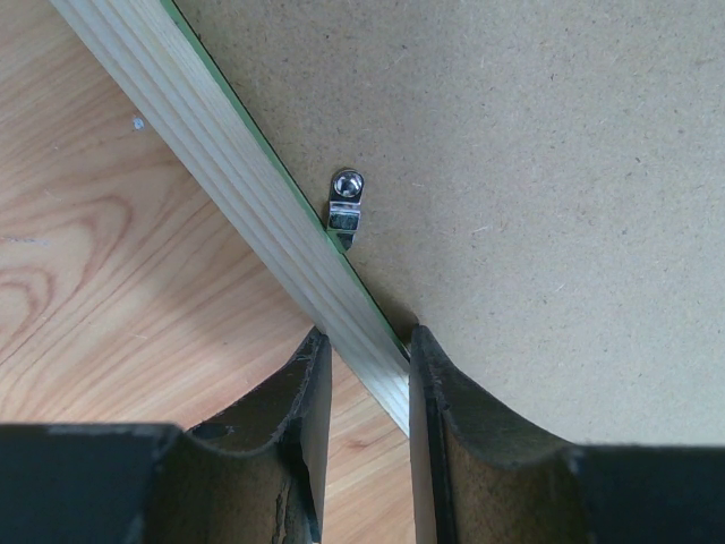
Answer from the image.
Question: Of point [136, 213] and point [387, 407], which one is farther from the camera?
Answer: point [387, 407]

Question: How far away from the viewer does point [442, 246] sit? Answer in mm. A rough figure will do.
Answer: 138

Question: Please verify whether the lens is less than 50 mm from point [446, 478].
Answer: No.

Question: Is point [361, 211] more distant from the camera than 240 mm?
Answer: No.

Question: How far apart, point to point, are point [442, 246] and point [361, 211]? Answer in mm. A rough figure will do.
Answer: 26

